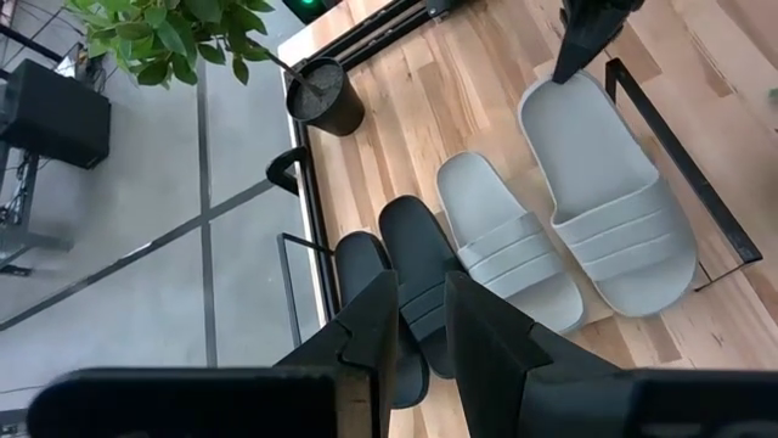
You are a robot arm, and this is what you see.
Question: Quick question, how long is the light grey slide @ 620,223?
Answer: Approximately 25.3 centimetres.

